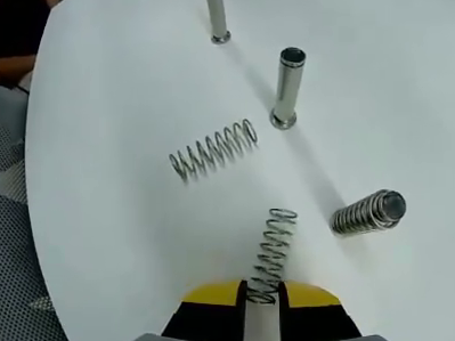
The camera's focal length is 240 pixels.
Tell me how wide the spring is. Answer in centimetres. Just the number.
1.5
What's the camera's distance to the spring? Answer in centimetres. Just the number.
13.0
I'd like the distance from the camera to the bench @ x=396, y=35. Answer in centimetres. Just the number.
18.5
